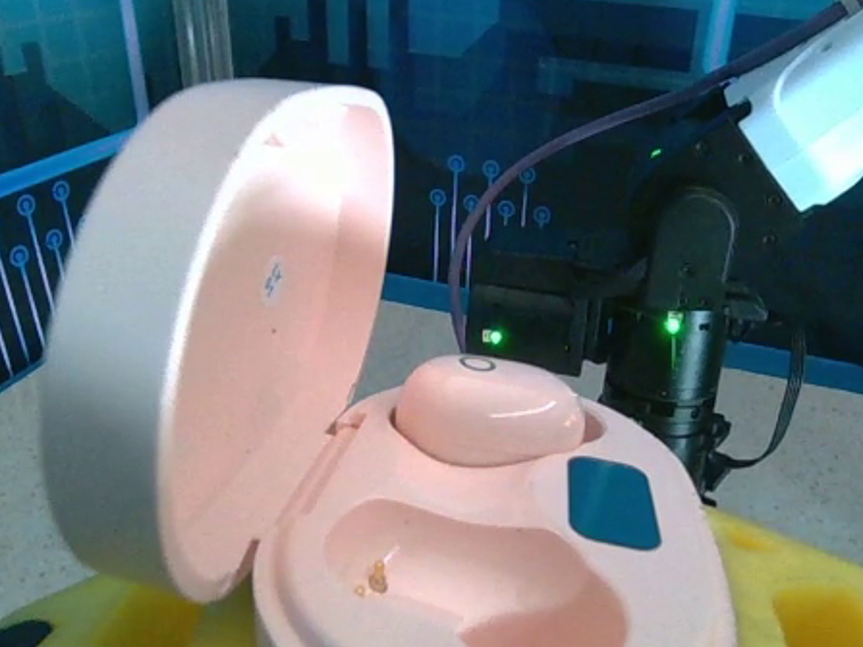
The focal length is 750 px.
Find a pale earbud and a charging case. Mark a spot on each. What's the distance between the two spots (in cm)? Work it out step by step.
Pale earbud: pixel (470, 410), depth ≈ 8.9 cm
Charging case: pixel (543, 595), depth ≈ 7.0 cm
Gap in the image plane ≈ 1.6 cm
Depth gap = 8.9 - 7.0 = 1.9 cm
Straight-line distance = √(gap in the image plane² + depth gap²) = √(1.6² + 1.9²) = 2.5 cm
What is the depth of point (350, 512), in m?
0.07
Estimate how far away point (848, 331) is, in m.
0.69
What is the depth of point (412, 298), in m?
0.78
